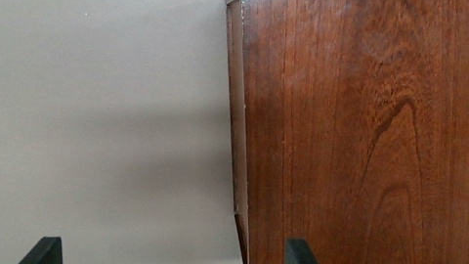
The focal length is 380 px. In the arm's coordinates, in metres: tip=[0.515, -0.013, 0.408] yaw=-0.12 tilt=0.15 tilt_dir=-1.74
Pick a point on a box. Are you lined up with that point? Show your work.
Box: at (371, 130)
Where the gripper would land: (193, 81)
Offset right in the image ≈ 0.178 m
Offset up in the image ≈ -0.017 m
Image right, in the arm's axes = (cos(yaw), sin(yaw)) = (cos(-0.12), sin(-0.12)) = (0.993, -0.120)
Image up, in the arm's axes = (-sin(yaw), cos(yaw)) = (0.120, 0.993)
Move = offset right × image right + offset up × image up = 0.178 × (0.993, -0.120) + (-0.017) × (0.120, 0.993) = (0.175, -0.038) m
Target = tip + move = (0.515, -0.013) + (0.175, -0.038) = (0.690, -0.051) m
Length of the move = √(0.175² + (-0.038)²) = 0.179 m
Lined up (within 0.02 m)? 0.179 ≥ 0.02, so no
